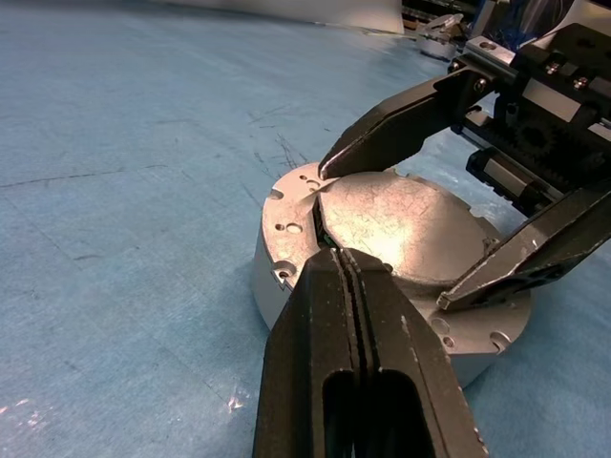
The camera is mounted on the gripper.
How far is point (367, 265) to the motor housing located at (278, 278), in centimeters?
Roughly 3.1 cm in a straight line.
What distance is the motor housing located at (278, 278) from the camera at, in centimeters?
That's 10.6 cm.
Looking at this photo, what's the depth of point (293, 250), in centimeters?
It's roughly 11.4 cm from the lens.
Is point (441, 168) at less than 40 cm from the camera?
yes
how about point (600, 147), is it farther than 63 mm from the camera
yes
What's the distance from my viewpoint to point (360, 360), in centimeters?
Estimated at 6.3 cm.
